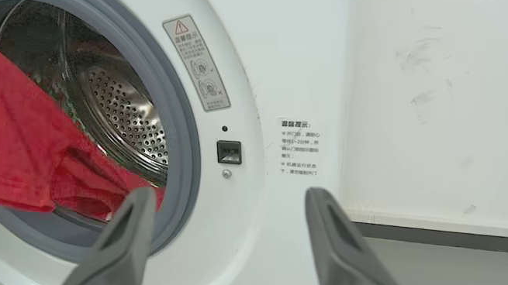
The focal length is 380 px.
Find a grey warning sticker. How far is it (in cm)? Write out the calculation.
Location: (182, 31)
Endpoints: (176, 18), (220, 108)
Apparent span = √((220 − 176)² + (108 − 18)²) = 100 px
Real span ≈ 8.2 cm
Depth = focal length × real span / apparent span = 380 × 8.2 / 100 = 31.2 cm
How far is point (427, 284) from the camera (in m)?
0.836
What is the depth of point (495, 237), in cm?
88.9
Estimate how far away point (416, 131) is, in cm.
85.6
